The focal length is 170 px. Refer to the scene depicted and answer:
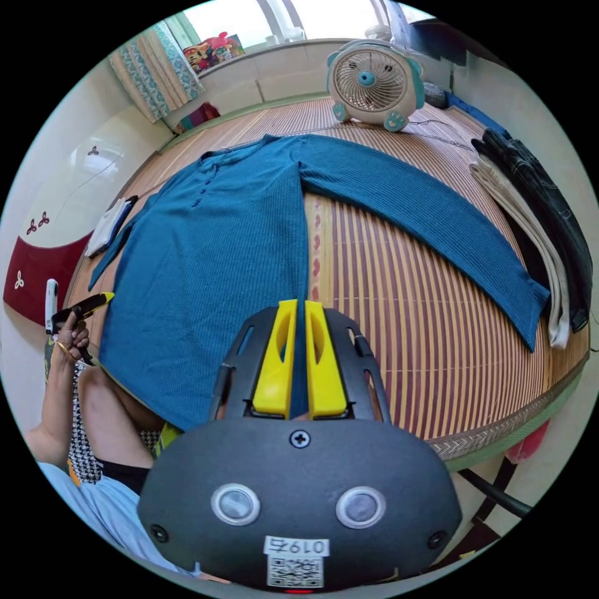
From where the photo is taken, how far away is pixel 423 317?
18.9 cm

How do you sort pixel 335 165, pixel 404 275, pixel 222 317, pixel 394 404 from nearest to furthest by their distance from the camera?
pixel 394 404 → pixel 404 275 → pixel 222 317 → pixel 335 165

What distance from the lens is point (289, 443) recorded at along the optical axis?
1.69 inches

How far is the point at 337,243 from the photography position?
244 millimetres

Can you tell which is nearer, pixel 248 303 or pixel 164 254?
pixel 248 303

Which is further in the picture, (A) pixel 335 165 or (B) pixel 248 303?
(A) pixel 335 165

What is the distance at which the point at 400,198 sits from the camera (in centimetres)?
24.0

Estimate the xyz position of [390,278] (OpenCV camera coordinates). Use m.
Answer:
(0.115, -0.035, 0.211)

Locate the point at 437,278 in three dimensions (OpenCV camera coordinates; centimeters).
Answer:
(18.4, -3.7, 19.7)

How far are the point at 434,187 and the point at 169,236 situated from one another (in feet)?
1.981

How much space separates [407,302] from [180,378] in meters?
0.366

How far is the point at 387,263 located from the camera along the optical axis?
21.8 centimetres

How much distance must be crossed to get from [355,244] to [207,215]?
32.8 cm

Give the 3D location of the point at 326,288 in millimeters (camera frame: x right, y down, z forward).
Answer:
(32, -22, 228)

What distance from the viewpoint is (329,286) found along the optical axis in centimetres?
22.9

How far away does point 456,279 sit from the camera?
0.190m

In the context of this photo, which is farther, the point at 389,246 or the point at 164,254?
the point at 164,254

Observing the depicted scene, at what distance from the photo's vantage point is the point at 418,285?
0.201 metres

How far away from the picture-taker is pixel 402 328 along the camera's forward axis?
0.191m

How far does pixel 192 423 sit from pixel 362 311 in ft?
1.017

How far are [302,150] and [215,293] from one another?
1.327ft

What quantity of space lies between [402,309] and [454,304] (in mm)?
81

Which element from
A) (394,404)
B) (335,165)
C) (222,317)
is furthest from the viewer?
(335,165)
